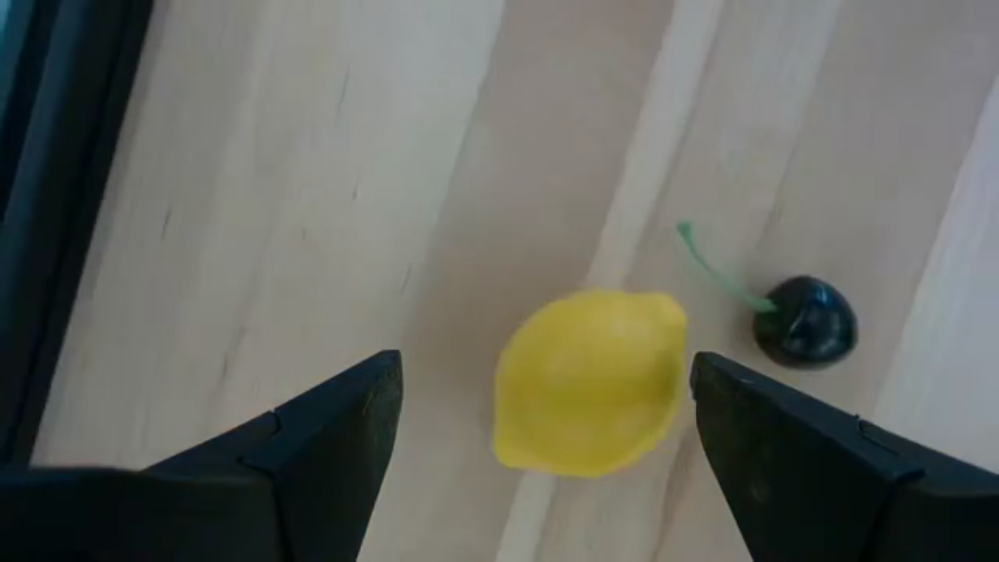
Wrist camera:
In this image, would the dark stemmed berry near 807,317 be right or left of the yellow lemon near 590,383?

right

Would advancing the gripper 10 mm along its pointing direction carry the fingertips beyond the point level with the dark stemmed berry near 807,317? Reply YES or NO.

NO

